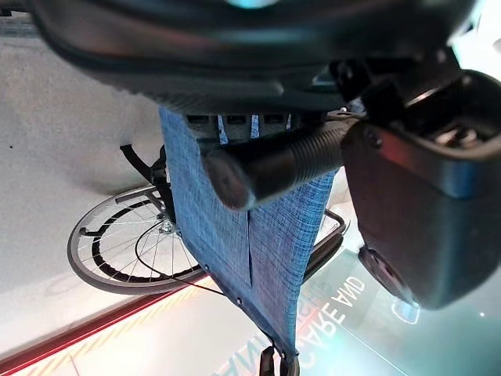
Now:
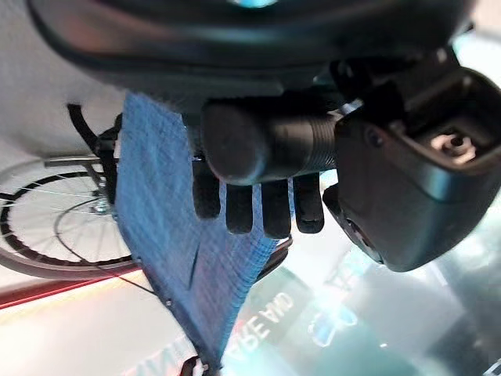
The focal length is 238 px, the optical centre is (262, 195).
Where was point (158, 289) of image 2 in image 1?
[227, 290]
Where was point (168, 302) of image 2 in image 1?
[238, 301]
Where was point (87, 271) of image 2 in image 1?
[167, 283]
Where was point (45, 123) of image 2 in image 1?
[108, 167]
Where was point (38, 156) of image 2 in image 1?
[109, 195]
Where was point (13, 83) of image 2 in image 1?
[75, 141]
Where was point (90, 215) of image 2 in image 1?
[160, 235]
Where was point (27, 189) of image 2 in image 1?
[107, 225]
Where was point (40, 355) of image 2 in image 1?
[147, 360]
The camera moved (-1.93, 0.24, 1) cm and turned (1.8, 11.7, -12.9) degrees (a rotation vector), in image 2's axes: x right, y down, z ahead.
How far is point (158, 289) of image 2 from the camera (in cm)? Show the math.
In image 1: (227, 290)
Lens distortion: small
Without the rotation = (227, 290) rotated by (-1.8, -11.7, 12.9) degrees = (151, 288)
Shift in x = 151 − 158 = -7 px, too small to triangulate
Depth ≈ 43.5 cm
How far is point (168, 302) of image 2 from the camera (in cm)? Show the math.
In image 1: (238, 301)
Lens distortion: small
Without the rotation = (238, 301) rotated by (-1.8, -11.7, 12.9) degrees = (161, 302)
Shift in x = 161 − 168 = -7 px, too small to triangulate
Depth ≈ 41.3 cm
